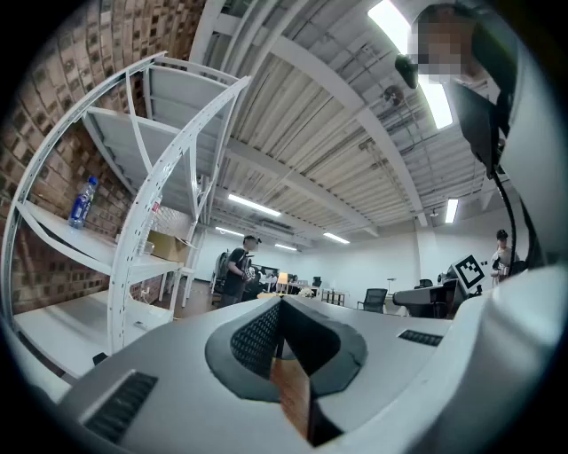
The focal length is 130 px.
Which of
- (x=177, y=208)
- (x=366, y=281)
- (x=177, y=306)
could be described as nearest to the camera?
(x=177, y=208)

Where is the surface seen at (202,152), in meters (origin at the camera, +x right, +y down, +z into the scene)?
(-0.671, -0.585, 0.914)

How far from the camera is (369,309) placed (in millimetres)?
2310

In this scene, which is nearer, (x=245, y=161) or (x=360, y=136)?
(x=360, y=136)

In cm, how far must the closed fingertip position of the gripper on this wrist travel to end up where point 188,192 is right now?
76.1

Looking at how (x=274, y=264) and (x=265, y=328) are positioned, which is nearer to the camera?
(x=265, y=328)

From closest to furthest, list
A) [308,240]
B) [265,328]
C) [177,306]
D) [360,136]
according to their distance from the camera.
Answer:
[265,328]
[360,136]
[177,306]
[308,240]

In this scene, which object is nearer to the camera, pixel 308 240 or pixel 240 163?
pixel 240 163

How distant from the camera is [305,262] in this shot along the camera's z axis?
5701mm

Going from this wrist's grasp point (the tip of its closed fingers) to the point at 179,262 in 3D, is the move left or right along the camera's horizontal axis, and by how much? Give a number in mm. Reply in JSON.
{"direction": "left", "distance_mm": 723}

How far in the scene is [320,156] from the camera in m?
2.155

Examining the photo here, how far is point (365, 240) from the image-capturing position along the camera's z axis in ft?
15.071

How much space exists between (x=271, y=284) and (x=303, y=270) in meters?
1.517

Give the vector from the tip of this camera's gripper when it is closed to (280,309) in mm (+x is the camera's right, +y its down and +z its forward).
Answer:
(-12, 16, -13)

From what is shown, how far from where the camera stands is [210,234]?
5.370 metres

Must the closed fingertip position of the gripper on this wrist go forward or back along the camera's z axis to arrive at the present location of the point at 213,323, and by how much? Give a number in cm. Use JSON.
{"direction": "back", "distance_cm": 5.0}

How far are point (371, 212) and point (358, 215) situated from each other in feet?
1.284

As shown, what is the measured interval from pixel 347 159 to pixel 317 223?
111.59 inches

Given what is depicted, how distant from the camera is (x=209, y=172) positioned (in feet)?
3.734

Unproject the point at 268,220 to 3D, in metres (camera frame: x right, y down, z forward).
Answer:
(-0.639, -0.139, 4.997)

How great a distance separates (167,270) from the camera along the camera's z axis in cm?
50.0

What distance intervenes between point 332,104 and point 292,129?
671 mm

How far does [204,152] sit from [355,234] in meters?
5.460

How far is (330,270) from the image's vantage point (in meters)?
5.210

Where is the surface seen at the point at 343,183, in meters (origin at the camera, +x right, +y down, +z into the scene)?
(1.252, -0.862, 2.693)

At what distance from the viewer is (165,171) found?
260mm

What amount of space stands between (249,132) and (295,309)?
2.439 metres
